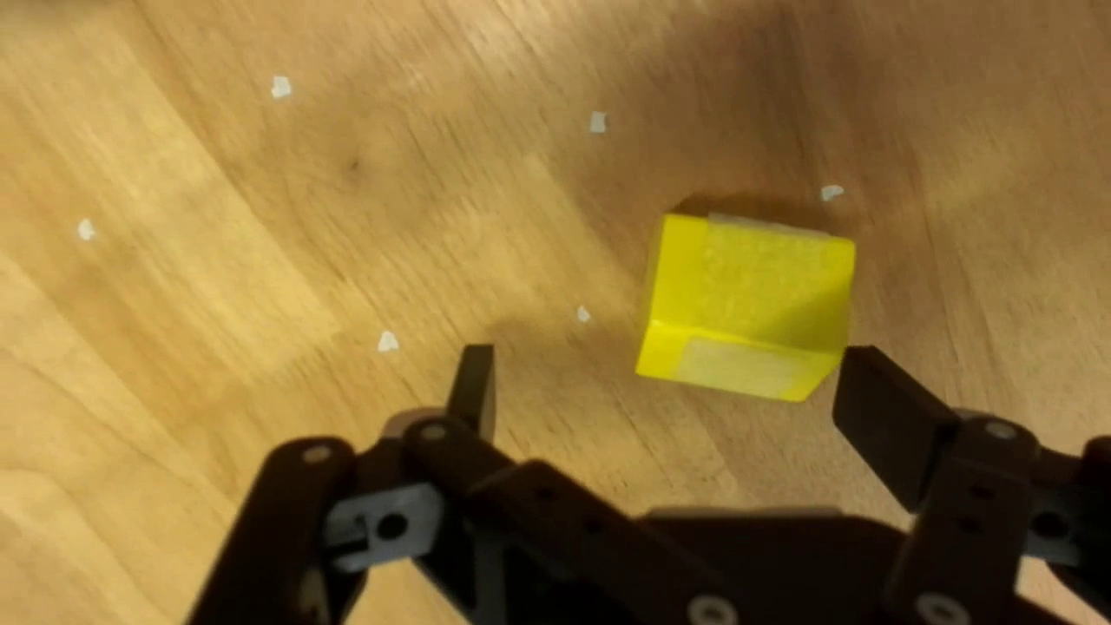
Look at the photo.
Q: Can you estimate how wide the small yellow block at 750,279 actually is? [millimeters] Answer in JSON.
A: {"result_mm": 40}
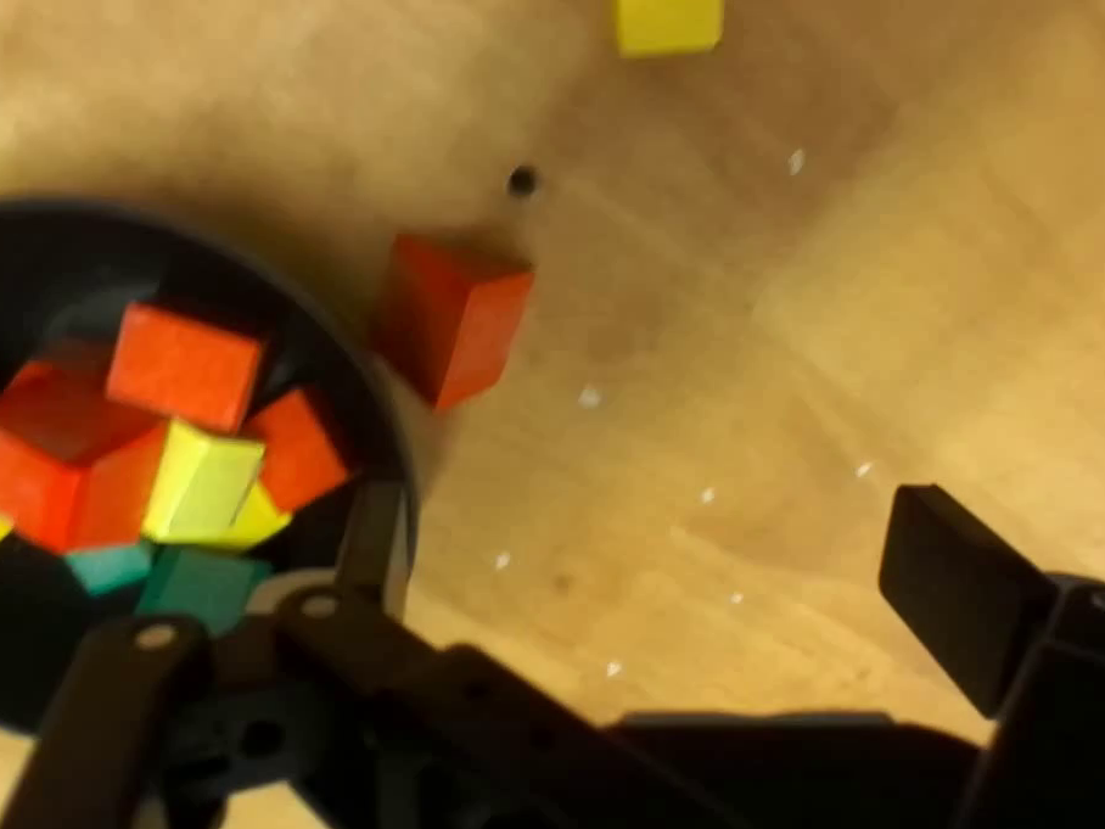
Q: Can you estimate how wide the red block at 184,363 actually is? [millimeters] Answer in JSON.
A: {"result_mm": 39}
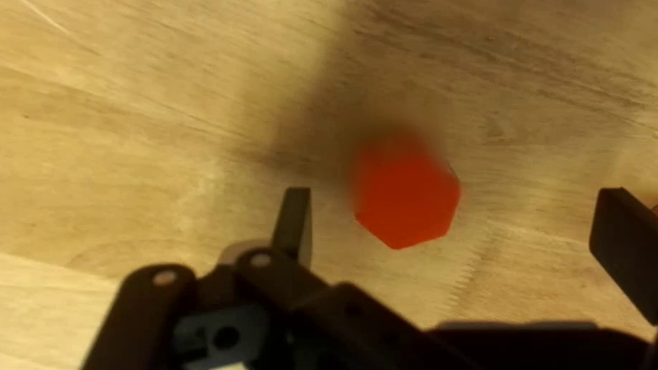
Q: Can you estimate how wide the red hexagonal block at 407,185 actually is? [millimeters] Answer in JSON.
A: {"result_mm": 47}
